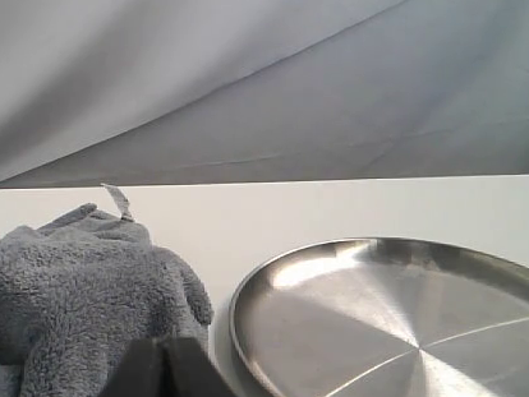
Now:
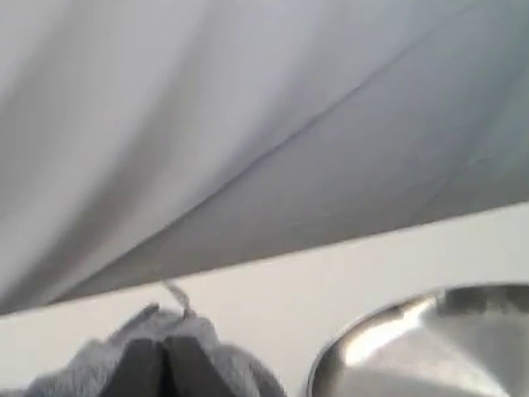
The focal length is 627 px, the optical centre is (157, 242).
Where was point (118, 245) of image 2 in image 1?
[63, 145]
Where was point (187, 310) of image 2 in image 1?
[125, 215]
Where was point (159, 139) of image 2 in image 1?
[124, 42]
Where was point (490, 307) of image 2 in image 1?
[413, 261]
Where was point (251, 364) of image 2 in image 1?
[182, 272]
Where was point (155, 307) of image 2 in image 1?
[92, 206]
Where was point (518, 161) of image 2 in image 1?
[463, 137]
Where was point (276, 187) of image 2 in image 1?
[233, 117]
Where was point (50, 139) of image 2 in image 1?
[10, 17]
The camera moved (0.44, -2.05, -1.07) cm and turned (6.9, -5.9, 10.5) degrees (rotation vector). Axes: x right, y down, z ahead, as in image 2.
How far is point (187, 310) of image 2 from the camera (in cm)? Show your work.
Same point in image 1: (125, 215)
Lens distortion: small
With the camera's turn undone = (125, 215) rotated by (-6.9, 5.9, -10.5) degrees = (192, 291)
Disparity in y = 291 - 310 = -19 px
Pixels from centre = 291 - 242 = 49 px
Depth = (focal length · move down - pixels from centre · move ahead) / disparity = (627 · (-2.05) - 49 · (-1.07)) / (-19) = (-1285.35 - (-52.43)) / (-19) = -1232.92 / (-19) = 64.9 cm
